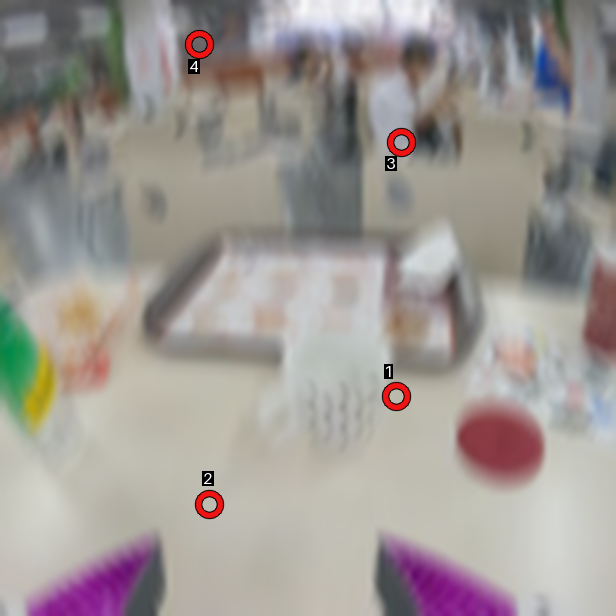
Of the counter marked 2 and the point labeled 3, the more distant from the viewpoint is the point labeled 3.
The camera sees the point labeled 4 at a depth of 21.3 feet.
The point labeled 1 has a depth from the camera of 1.5 feet.
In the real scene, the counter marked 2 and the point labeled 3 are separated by 7.9 feet, point to point.
